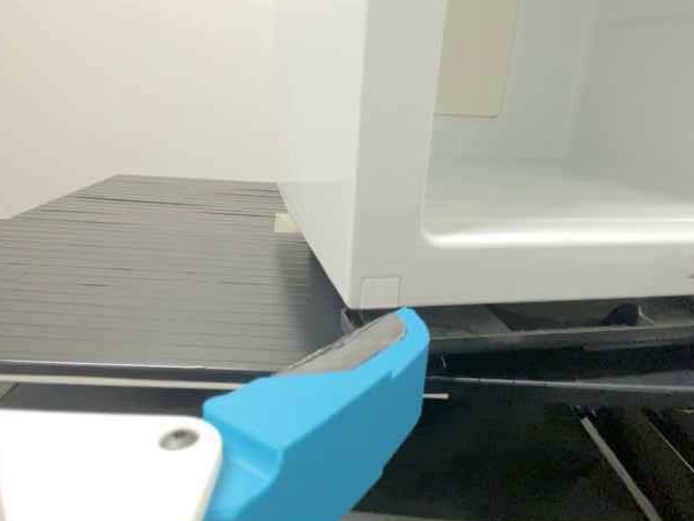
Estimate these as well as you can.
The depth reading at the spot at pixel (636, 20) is 45.6 centimetres.
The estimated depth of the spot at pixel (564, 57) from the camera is 51.4 centimetres.
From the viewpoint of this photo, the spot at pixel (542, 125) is 53.6 centimetres away.
